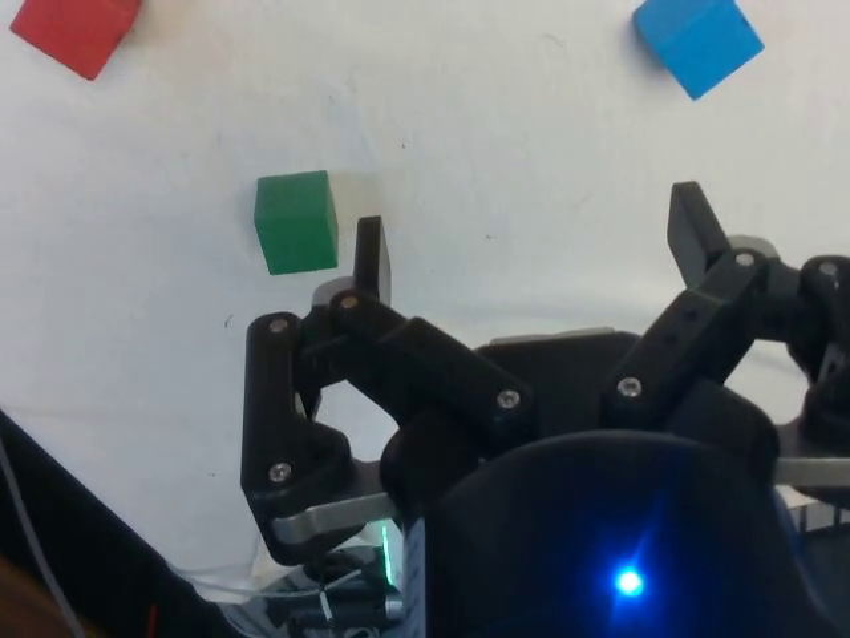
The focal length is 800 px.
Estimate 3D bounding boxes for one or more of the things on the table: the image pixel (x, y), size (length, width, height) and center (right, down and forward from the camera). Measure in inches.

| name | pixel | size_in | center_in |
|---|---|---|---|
| green cube | [295, 221] | [2.1, 1.9, 2.0] | [-3.4, -2.8, 22.4] |

